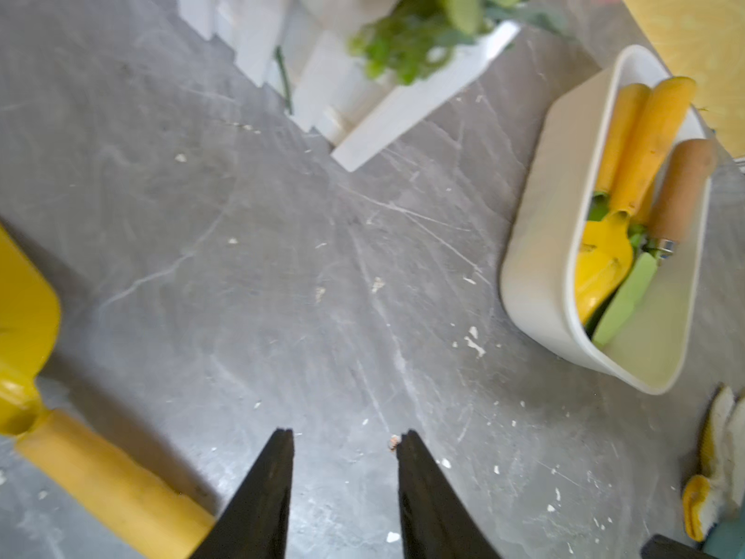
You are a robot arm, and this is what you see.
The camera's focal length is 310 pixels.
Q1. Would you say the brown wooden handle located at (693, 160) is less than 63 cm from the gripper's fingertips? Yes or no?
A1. Yes.

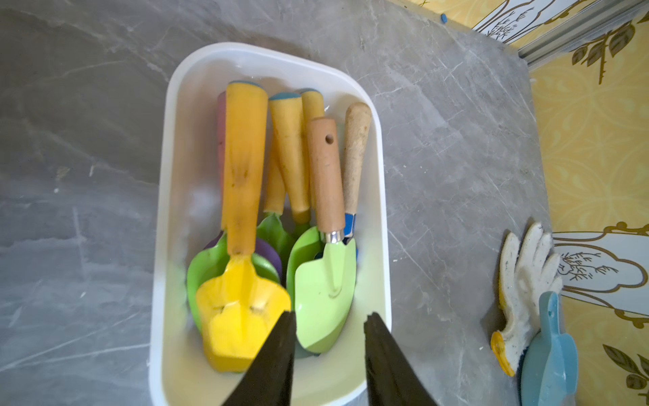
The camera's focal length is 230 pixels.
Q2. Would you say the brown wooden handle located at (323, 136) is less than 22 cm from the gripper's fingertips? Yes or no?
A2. Yes.

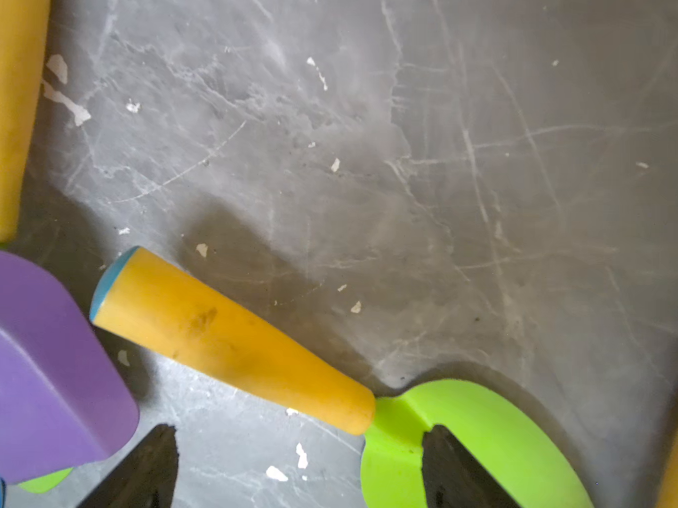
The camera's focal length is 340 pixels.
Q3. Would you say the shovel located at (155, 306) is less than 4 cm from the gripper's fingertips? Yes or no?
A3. No.

